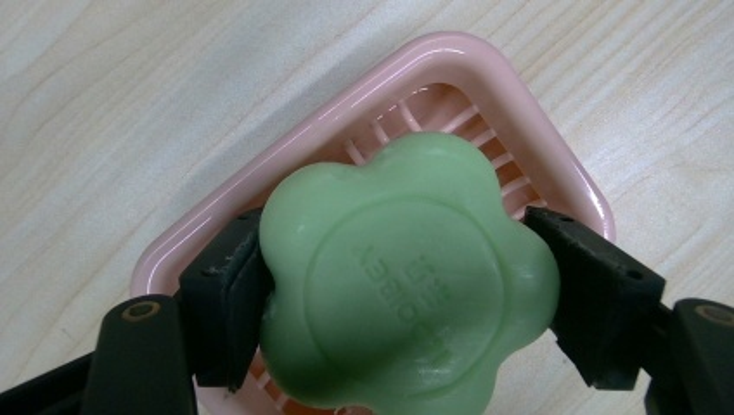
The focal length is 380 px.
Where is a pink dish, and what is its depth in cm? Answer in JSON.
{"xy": [444, 87], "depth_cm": 11.7}
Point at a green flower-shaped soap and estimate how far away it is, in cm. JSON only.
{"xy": [416, 279], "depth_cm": 7.2}
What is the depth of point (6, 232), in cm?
12.9
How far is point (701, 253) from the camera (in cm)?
13.8
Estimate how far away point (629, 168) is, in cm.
13.5
